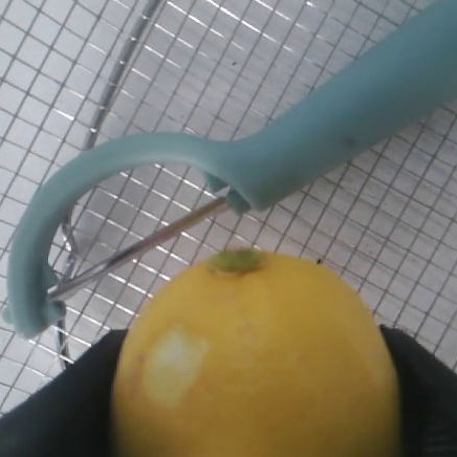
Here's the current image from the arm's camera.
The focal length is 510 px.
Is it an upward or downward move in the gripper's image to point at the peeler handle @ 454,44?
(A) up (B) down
(A) up
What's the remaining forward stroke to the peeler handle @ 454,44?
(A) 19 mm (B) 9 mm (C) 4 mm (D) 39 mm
(D) 39 mm
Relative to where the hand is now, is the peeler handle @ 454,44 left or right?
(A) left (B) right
(B) right
